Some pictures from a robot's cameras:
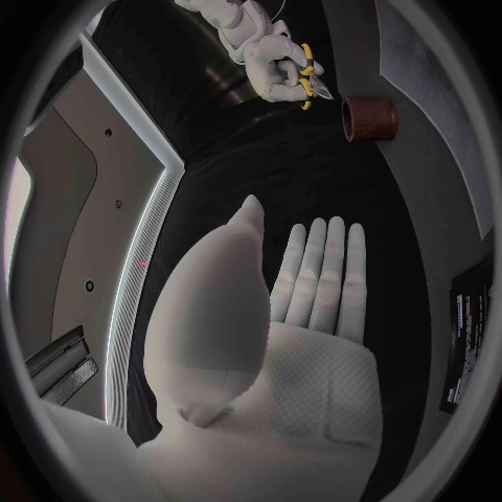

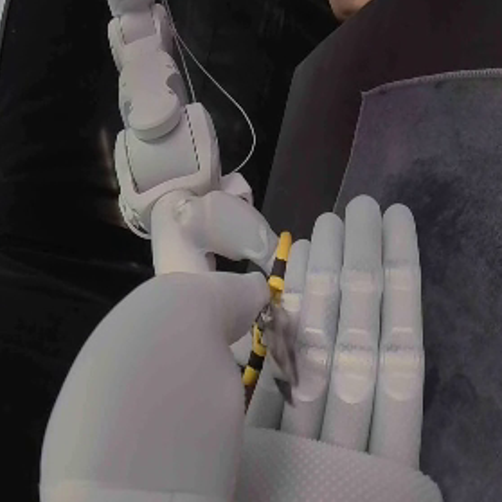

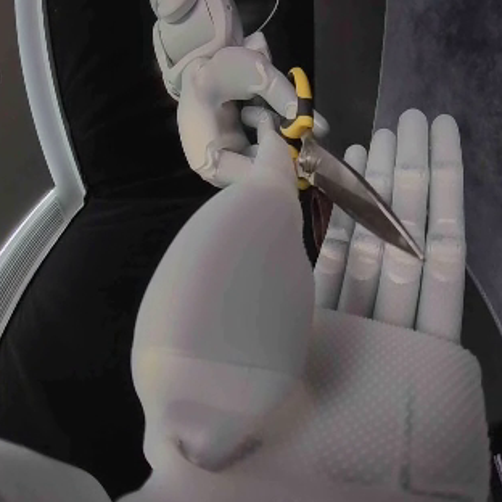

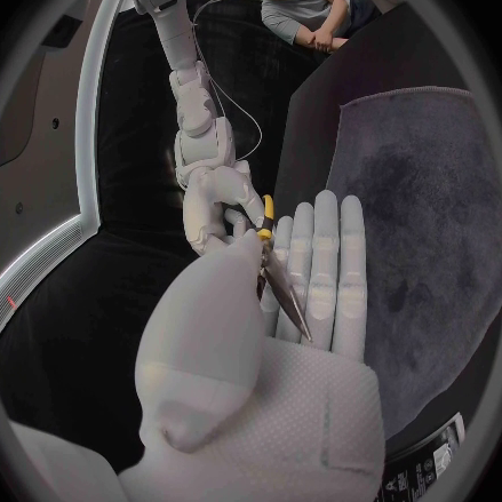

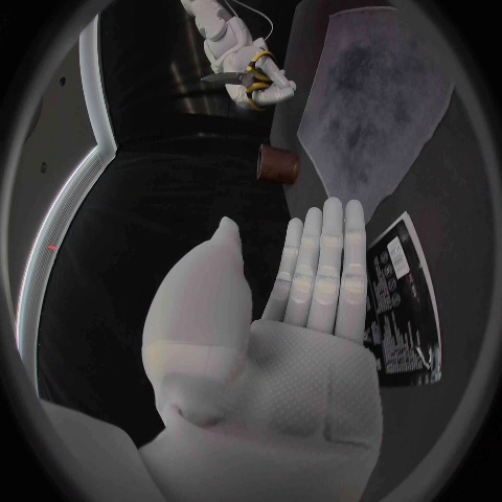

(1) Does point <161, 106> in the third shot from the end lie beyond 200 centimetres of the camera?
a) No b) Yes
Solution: a)
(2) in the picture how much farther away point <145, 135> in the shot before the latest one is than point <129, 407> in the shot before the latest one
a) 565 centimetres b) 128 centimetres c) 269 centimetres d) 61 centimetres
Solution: d)
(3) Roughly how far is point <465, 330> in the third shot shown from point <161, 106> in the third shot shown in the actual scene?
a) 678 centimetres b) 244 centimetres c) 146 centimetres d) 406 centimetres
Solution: c)
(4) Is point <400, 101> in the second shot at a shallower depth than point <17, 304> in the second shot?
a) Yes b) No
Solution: a)
